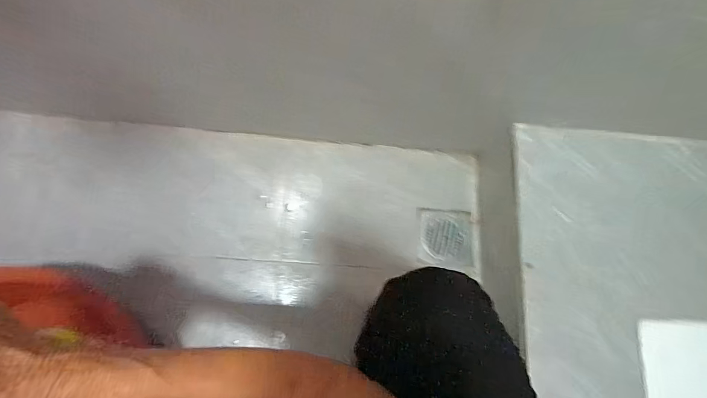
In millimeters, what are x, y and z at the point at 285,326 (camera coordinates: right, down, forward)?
(-114, 213, 600)

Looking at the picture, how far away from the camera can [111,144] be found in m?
0.63

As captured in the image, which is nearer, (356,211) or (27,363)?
(27,363)

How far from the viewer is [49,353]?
220mm

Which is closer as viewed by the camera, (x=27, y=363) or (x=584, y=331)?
(x=27, y=363)

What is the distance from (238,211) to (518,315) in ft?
1.57

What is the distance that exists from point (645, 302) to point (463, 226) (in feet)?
0.94

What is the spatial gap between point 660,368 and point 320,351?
0.65 meters

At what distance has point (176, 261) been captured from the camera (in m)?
0.59

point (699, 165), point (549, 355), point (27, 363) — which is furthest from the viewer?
point (699, 165)

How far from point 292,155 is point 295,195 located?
0.242ft

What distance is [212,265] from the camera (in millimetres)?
606

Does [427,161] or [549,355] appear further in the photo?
[427,161]

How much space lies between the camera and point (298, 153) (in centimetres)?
67.7

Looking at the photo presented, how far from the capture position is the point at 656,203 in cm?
58.7

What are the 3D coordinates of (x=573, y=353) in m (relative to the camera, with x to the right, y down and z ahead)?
(0.311, 0.218, 0.509)

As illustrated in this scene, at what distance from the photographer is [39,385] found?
0.21 m

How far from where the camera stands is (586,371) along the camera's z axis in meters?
0.50

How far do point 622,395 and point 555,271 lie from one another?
180mm

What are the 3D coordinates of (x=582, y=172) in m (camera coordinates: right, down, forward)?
(0.372, -0.043, 0.584)

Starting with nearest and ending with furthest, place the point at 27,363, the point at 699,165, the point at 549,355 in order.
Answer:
the point at 27,363 < the point at 549,355 < the point at 699,165

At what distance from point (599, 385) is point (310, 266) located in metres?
0.46

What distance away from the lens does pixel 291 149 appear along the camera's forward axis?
0.67m
